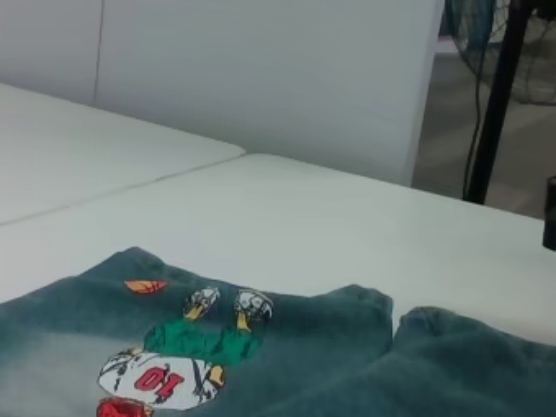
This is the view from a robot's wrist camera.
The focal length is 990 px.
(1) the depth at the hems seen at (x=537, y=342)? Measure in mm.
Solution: Maybe 576 mm.
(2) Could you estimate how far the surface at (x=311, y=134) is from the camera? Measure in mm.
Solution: The camera is 1052 mm from the surface at (x=311, y=134).
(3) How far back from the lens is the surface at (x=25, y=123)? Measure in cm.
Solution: The camera is 101.0 cm from the surface at (x=25, y=123).
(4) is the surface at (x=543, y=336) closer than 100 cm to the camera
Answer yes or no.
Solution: yes
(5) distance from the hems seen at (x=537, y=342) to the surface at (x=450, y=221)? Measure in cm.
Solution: Just about 29.5 cm.
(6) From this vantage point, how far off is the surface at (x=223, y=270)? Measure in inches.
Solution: About 26.8 in from the camera.
